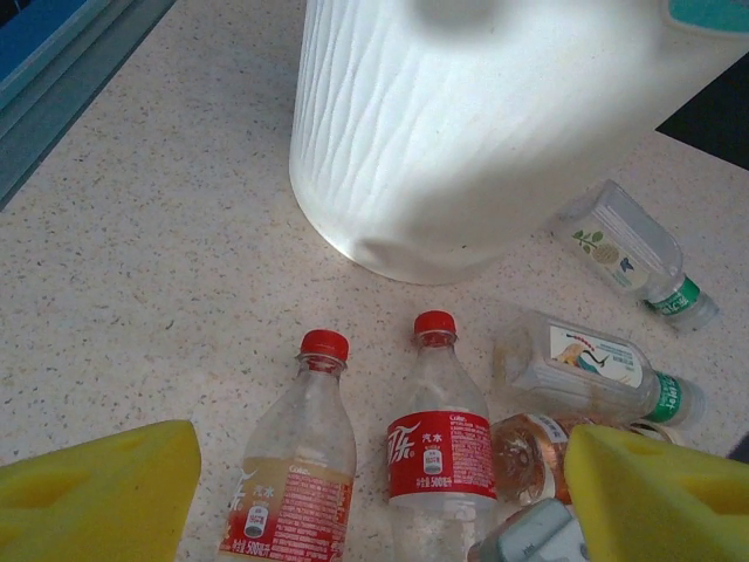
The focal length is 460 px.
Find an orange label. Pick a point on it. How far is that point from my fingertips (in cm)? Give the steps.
Where the fingertips would meet: pixel (380, 447), depth ≈ 9.3 cm
Orange label: pixel (289, 504), depth ≈ 21.5 cm
Ahead = object depth - fingertip depth = 21.5 - 9.3 = 12.2 cm
Right of the fingertips ≈ -4.2 cm
Down from the fingertips ≈ 7.2 cm
Distance = √(ahead² + right² + down²) = √(12.2² + (-4.2)² + 7.2²) = 14.8 cm
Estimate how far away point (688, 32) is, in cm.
16.6
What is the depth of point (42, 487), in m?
0.070
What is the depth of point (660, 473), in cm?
6.8
